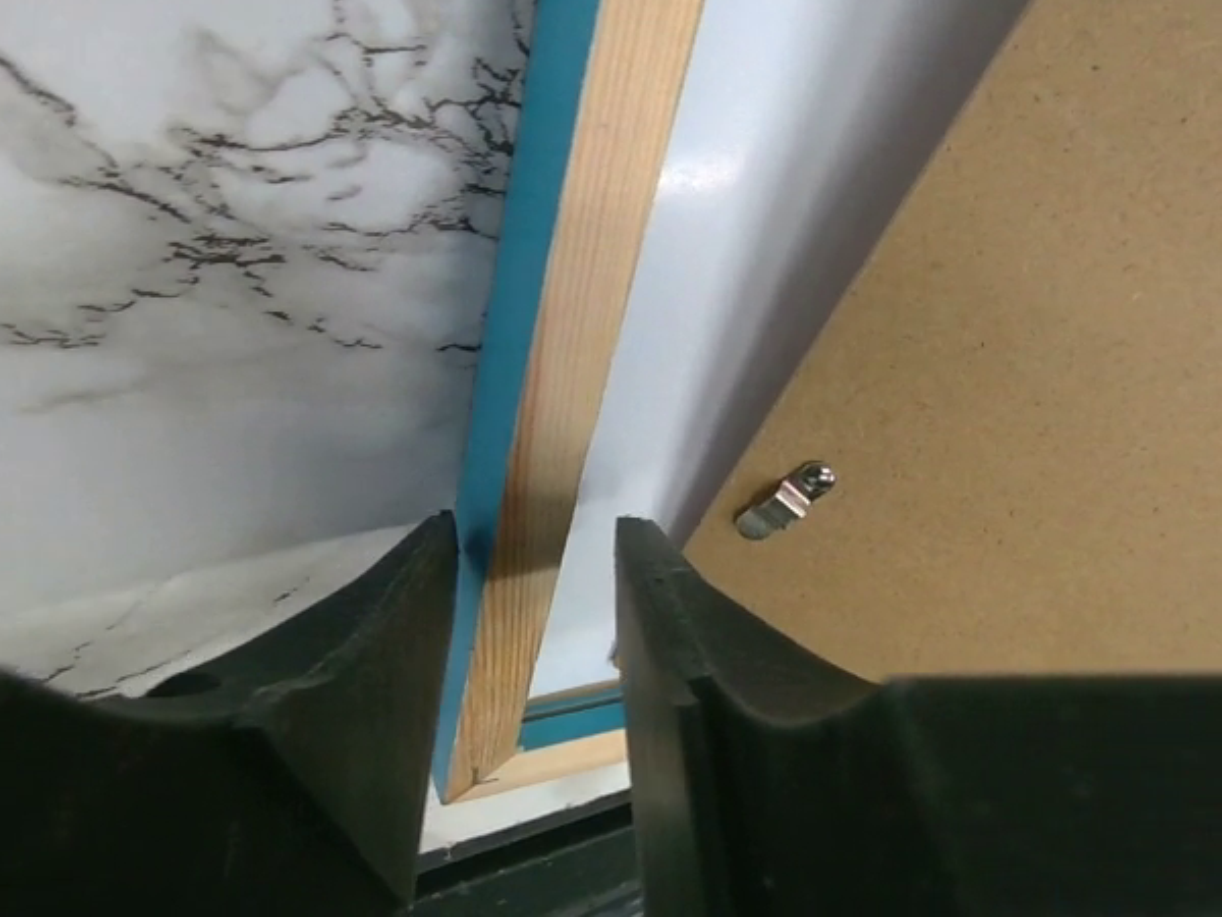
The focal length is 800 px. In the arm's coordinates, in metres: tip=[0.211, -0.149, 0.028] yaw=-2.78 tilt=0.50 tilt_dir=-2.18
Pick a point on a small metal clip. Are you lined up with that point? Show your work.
Small metal clip: pixel (807, 479)
Going straight down, the gripper lands at: (541, 538)
Error right in the image ≈ 0.057 m
Error up in the image ≈ 0.000 m
Image right, in the arm's axes = (cos(yaw), sin(yaw)) = (cos(-2.78), sin(-2.78)) = (-0.935, -0.354)
Image up, in the arm's axes = (-sin(yaw), cos(yaw)) = (0.354, -0.935)
Move = error right × image right + error up × image up = 0.057 × (-0.935, -0.354) + 0.000 × (0.354, -0.935) = (-0.053, -0.020) m
New position = tip + move = (0.211, -0.149) + (-0.053, -0.020) = (0.158, -0.169) m
Distance to move = √((-0.053)² + (-0.020)²) = 0.057 m
Lined up (within 0.02 m)? 0.057 ≥ 0.02, so no
